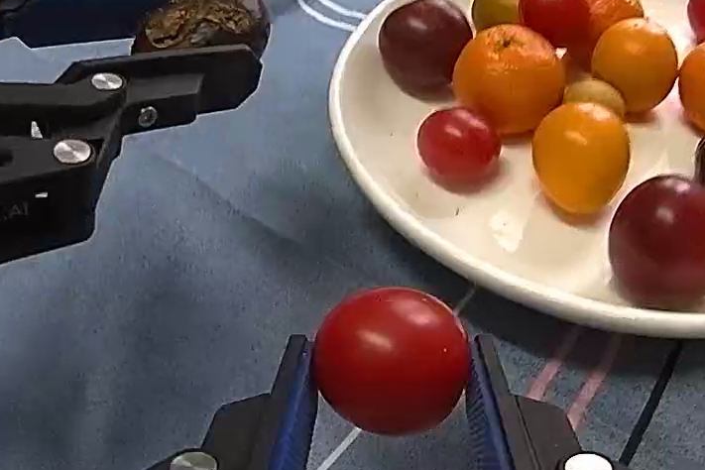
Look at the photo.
<question>More than 50 millimeters wide: is that true of the cherry tomato near x=390, y=359? Answer yes or no.</question>
<answer>no</answer>
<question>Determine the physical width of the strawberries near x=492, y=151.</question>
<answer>no strawberries visible</answer>
